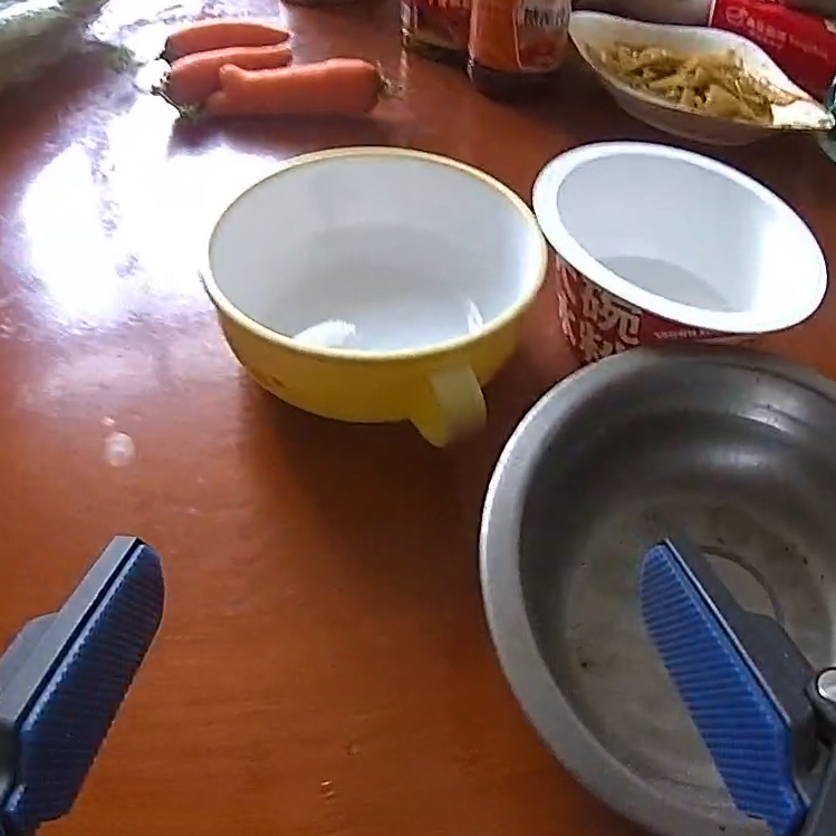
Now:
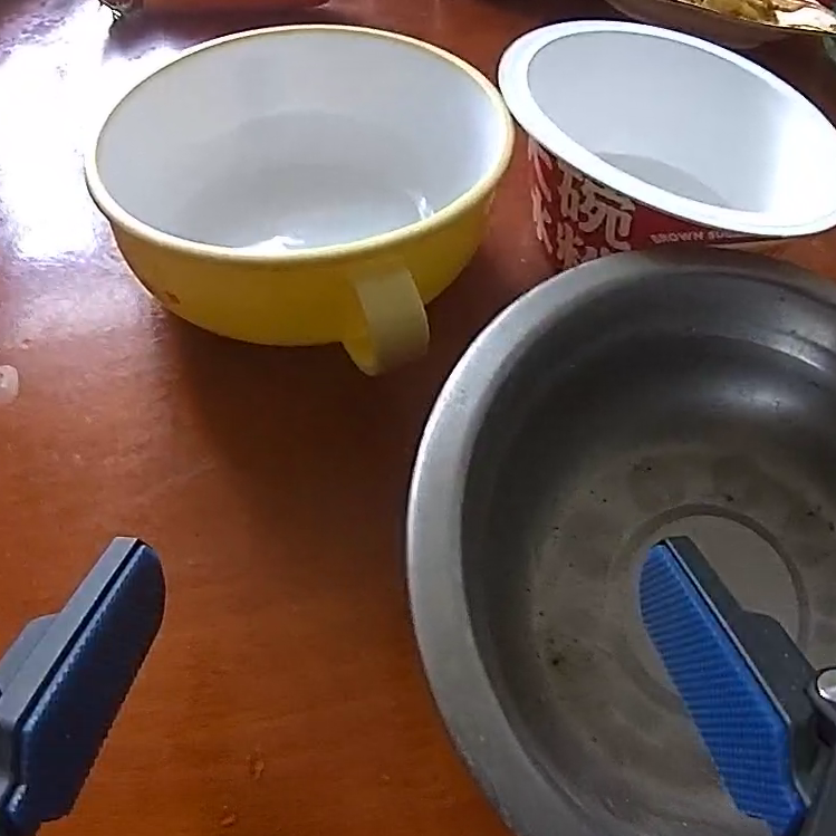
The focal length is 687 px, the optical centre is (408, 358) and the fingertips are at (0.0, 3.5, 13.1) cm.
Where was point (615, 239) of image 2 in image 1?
[627, 336]
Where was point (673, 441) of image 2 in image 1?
[677, 494]
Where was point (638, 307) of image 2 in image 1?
[648, 390]
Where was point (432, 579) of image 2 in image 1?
[502, 595]
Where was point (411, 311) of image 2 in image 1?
[473, 398]
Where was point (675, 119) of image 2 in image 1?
[676, 229]
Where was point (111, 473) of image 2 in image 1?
[223, 523]
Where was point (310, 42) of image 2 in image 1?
[372, 165]
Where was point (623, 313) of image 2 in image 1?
[636, 395]
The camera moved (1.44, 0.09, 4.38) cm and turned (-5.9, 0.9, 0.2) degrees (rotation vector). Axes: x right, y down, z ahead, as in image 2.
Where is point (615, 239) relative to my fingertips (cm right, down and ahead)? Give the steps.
Match in image 1: (627, 336)
Lens distortion: too large to triangulate
Depth: about 16.9 cm
Right of the camera: about 5.3 cm
Down from the camera: about -3.1 cm
Offset = (right, down, depth) - fingertips = (5.3, -3.1, 16.9) - (0.0, 3.5, 13.1) = (5.3, -6.6, 3.8) cm
Between the fingers? no
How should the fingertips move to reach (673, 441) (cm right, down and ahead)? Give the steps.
Match in image 1: (677, 494)
Lens distortion: too large to triangulate
Depth: about 15.9 cm
Right of the camera: about 6.5 cm
Down from the camera: about 2.0 cm
Offset = (right, down, depth) - fingertips = (6.5, 2.0, 15.9) - (0.0, 3.5, 13.1) = (6.5, -1.5, 2.8) cm
Between the fingers? no
